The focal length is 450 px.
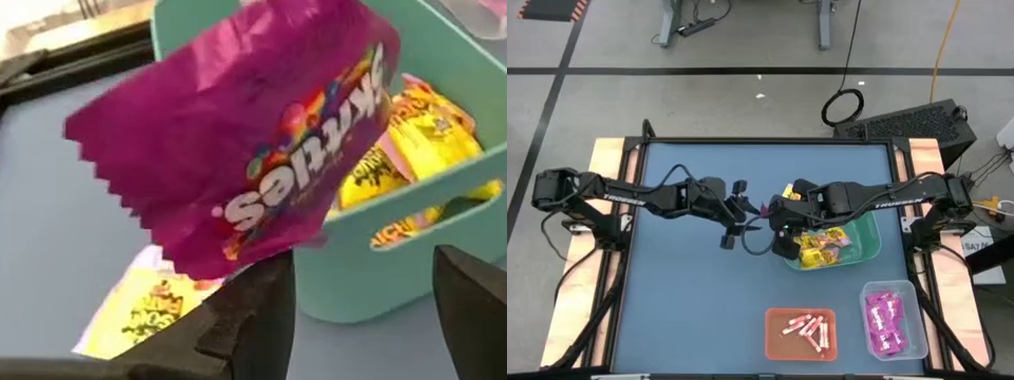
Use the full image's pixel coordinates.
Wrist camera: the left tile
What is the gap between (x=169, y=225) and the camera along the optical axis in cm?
8.7

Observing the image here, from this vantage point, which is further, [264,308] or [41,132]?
[41,132]

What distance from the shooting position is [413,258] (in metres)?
0.195

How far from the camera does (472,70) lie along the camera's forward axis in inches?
10.33

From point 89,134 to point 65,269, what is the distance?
314mm

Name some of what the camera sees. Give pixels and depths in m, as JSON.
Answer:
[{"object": "magenta candy packet", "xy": [246, 149], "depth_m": 0.085}]

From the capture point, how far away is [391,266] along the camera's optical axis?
0.635ft

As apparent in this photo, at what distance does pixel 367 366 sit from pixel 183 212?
18.6 cm

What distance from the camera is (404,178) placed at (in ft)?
0.934

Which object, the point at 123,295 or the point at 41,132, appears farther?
the point at 41,132

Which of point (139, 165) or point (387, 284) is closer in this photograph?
point (139, 165)

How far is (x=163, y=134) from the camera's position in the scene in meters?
0.078

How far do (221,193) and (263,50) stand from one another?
0.088 ft

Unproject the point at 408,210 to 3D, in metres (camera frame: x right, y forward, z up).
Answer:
(0.057, 0.161, -0.007)

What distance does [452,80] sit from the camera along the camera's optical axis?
0.949 ft

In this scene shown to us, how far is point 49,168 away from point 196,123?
0.423 meters

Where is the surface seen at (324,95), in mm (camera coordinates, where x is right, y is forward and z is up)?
(15, 97, 20)

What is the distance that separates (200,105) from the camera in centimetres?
7.8
